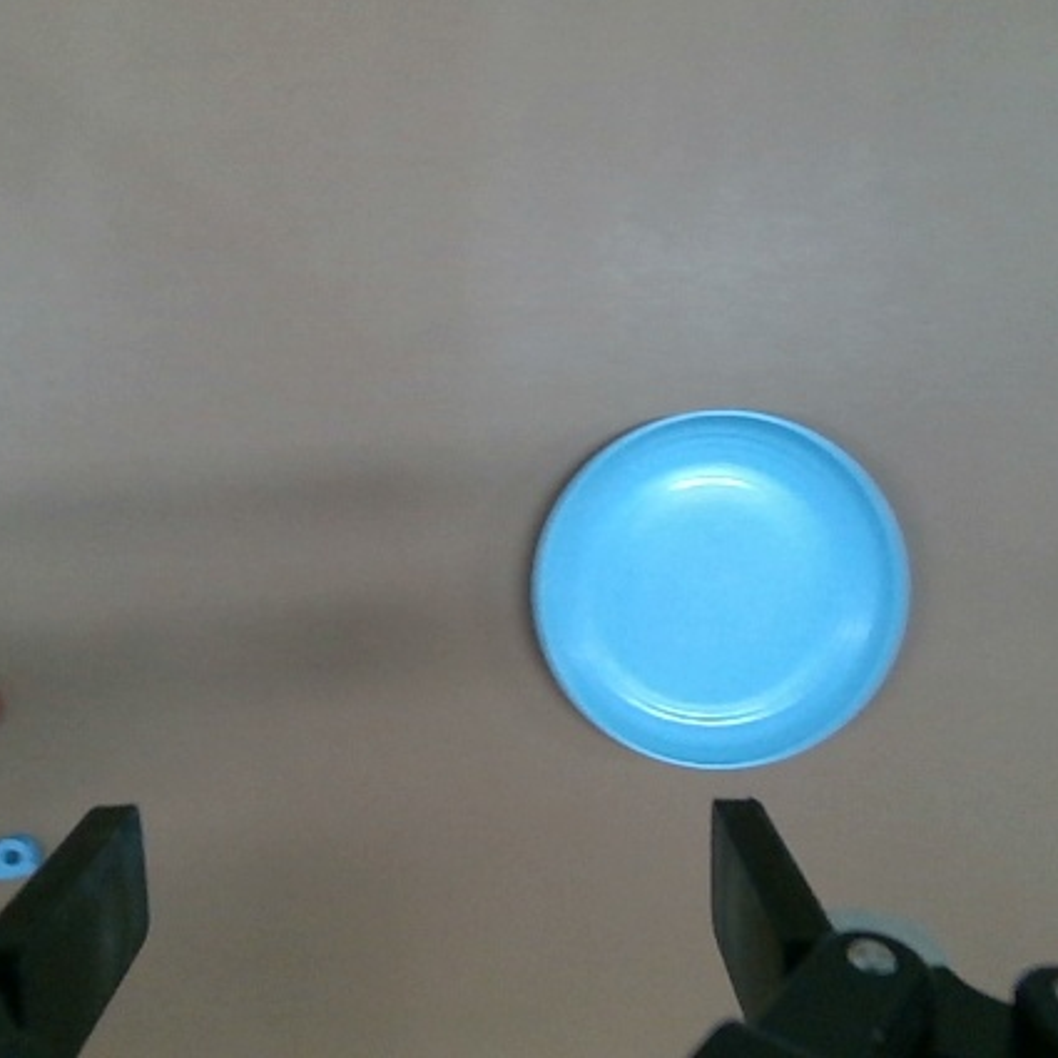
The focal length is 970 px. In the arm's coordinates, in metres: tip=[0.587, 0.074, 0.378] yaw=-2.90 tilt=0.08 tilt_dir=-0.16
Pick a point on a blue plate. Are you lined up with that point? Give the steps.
Blue plate: at (723, 558)
Where the gripper would land: (516, 512)
Gap right in the picture ≈ 0.114 m
Gap up in the picture ≈ -0.025 m
Picture right, in the arm's axes = (cos(yaw), sin(yaw)) = (cos(-2.90), sin(-2.90)) = (-0.971, -0.239)
Picture up, in the arm's axes = (-sin(yaw), cos(yaw)) = (0.239, -0.971)
Move = gap right * picture right + gap up * picture up = 0.114 * (-0.971, -0.239) + (-0.025) * (0.239, -0.971) = (-0.117, -0.003) m
Goal = tip + move = (0.587, 0.074) + (-0.117, -0.003) = (0.470, 0.071) m
Length of the move = sqrt((-0.117)^2 + (-0.003)^2) = 0.117 m
Lined up (within 0.02 m)? 0.117 >= 0.02, so no
